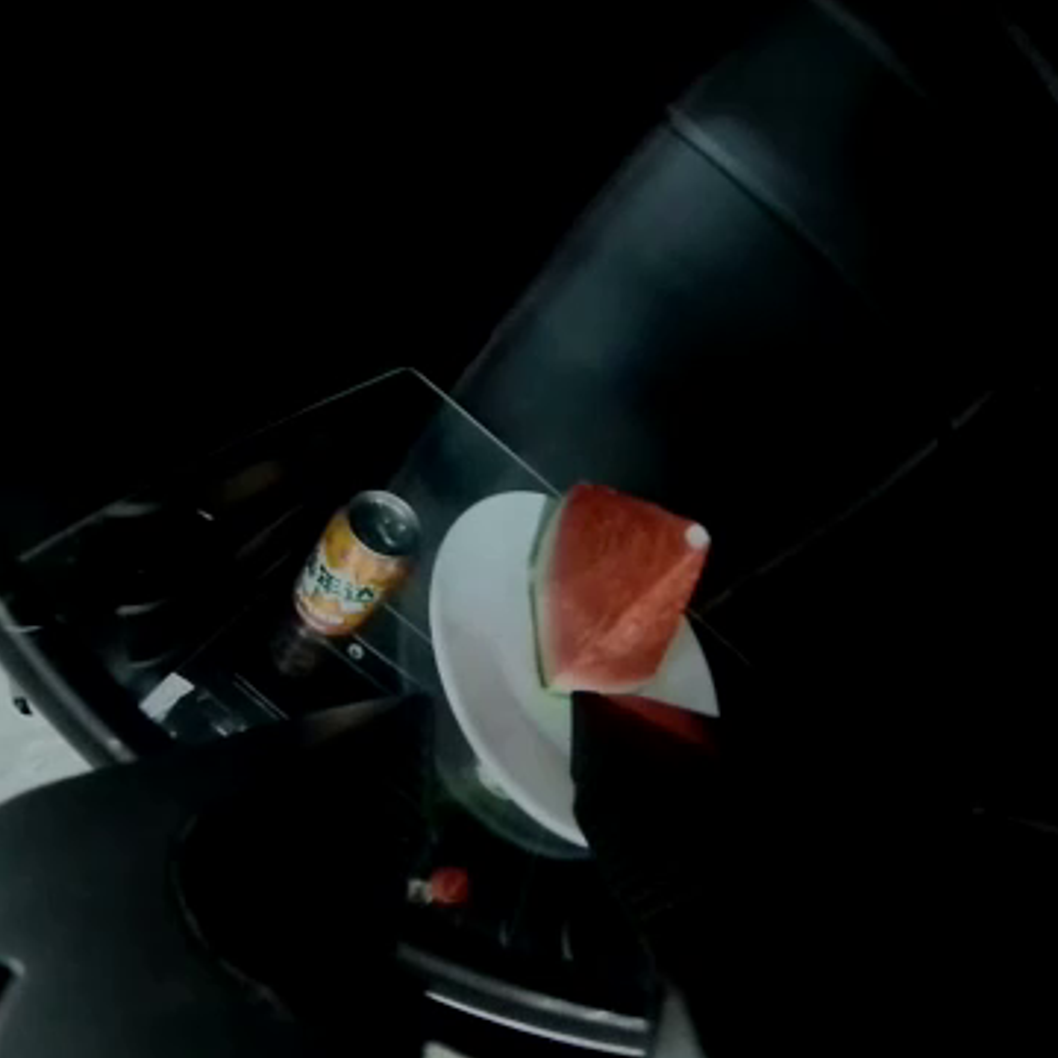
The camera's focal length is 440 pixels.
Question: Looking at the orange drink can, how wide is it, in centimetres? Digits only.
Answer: 5.9

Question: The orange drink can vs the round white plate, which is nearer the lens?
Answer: round white plate

